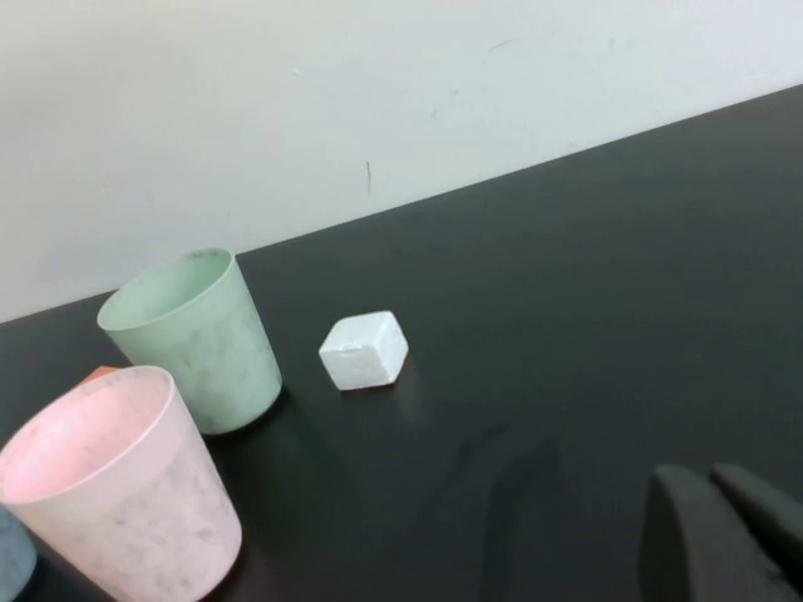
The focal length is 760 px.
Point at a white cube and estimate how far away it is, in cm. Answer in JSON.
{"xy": [365, 350], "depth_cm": 38.0}
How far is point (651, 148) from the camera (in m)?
0.512
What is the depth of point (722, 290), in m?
0.357
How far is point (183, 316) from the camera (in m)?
0.377
